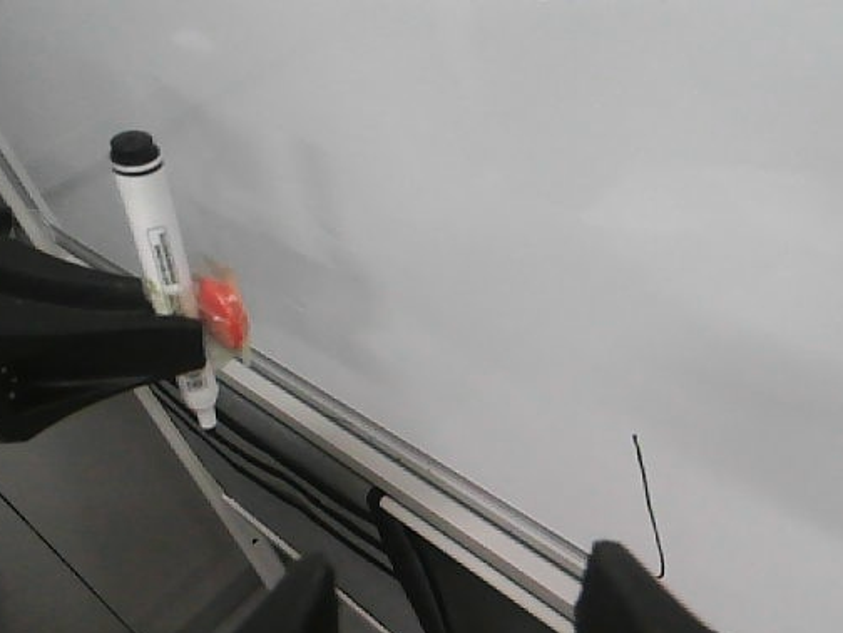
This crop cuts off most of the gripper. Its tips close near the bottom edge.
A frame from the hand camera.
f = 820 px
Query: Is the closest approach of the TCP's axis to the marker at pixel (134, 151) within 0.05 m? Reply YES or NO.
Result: NO
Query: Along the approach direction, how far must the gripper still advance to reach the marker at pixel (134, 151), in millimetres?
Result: 178 mm
